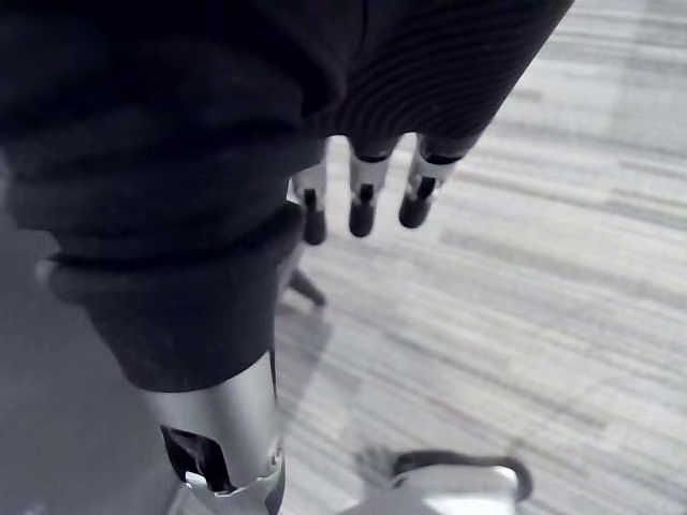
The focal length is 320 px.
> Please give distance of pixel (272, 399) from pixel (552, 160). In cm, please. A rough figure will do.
68 centimetres.
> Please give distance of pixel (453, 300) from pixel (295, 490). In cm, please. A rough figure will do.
43 centimetres.
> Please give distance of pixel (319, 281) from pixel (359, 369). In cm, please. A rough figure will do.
19 centimetres.
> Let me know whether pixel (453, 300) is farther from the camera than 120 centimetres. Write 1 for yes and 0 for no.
0
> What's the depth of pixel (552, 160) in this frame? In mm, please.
577 millimetres.
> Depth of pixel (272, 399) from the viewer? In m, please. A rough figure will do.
0.09 metres.
